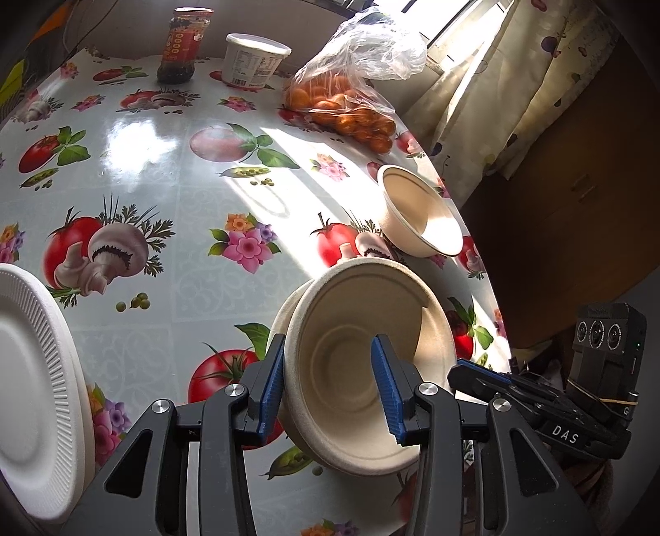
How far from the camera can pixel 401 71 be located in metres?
0.243

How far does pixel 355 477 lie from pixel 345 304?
133mm

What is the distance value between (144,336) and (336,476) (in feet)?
0.529

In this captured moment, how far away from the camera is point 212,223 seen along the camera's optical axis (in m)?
0.190

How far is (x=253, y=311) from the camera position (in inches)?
6.83

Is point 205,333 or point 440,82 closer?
point 205,333

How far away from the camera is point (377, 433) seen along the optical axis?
0.127 meters

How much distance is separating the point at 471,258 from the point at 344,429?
0.350 m

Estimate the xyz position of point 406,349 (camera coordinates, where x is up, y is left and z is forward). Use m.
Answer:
(-0.055, -0.059, 0.178)

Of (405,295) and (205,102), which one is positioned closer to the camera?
(405,295)

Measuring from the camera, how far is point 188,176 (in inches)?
7.78

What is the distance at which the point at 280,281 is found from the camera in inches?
7.73

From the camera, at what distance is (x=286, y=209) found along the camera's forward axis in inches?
9.25

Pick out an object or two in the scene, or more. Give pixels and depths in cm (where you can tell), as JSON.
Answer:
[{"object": "beige paper bowl", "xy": [351, 322], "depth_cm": 16.1}, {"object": "curtain", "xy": [516, 103]}, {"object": "white tub", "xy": [254, 60]}, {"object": "vegetable-print tablecloth", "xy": [165, 173], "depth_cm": 18.7}, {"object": "sauce jar", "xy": [182, 45]}]

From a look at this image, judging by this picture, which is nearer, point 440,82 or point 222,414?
point 222,414

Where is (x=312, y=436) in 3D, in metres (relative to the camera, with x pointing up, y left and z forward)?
(-0.069, 0.007, 0.094)

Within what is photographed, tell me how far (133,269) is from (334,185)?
9.16 inches

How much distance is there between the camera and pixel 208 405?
0.222ft
